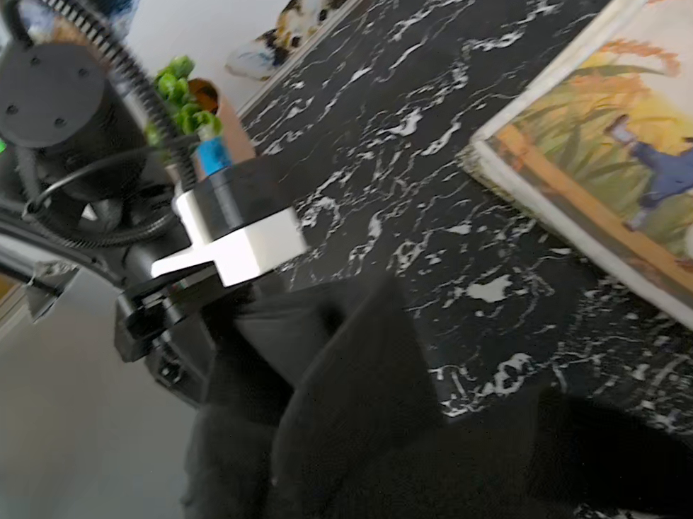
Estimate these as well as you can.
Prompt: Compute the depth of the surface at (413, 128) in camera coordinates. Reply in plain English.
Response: The surface at (413, 128) has a depth from the camera of 633 millimetres.

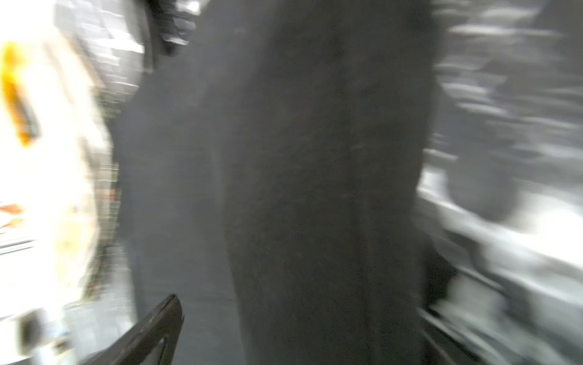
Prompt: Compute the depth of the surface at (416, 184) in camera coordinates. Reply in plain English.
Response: The surface at (416, 184) has a depth from the camera of 79 millimetres.

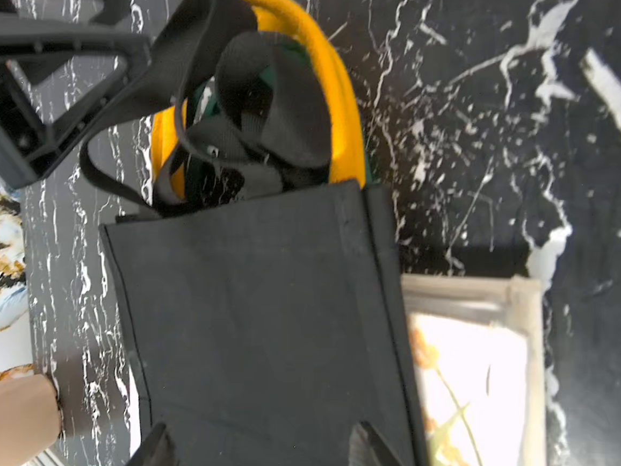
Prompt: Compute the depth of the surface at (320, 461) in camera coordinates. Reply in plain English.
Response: The surface at (320, 461) has a depth from the camera of 219 millimetres.

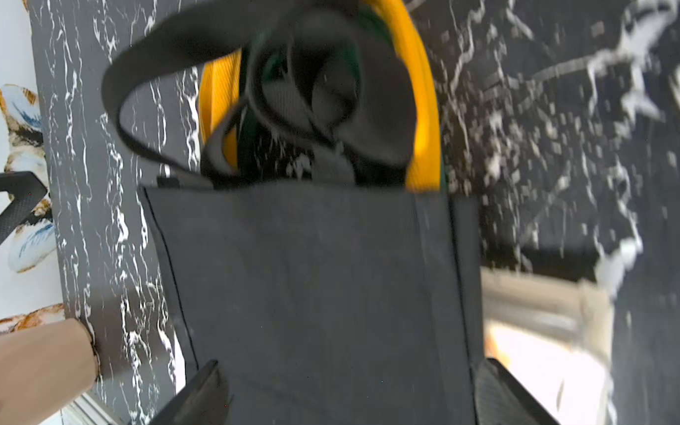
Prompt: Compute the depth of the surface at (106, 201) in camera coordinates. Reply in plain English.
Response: The surface at (106, 201) has a depth from the camera of 435 millimetres.

